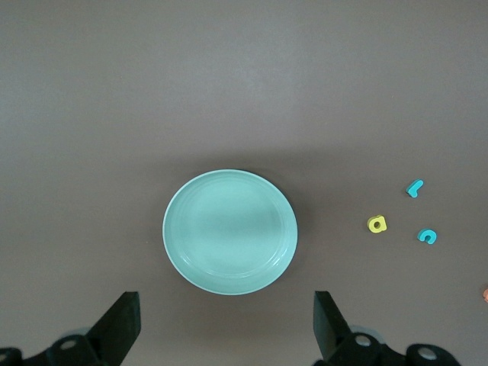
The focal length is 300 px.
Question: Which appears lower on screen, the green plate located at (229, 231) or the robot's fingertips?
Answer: The robot's fingertips.

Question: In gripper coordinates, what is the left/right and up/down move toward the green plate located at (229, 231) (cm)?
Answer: Left: 1.7 centimeters and down: 3.2 centimeters.

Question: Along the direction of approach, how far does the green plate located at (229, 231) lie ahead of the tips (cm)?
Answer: 28.8 centimeters.

